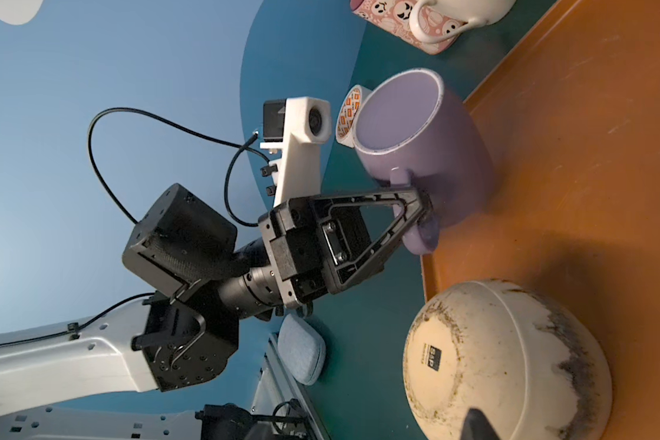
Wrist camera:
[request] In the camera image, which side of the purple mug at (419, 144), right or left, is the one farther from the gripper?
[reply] right
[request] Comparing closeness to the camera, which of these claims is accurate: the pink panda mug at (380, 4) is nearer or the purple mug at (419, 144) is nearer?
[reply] the purple mug is nearer
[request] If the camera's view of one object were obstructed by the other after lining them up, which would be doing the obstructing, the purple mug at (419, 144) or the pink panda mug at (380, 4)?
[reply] the purple mug
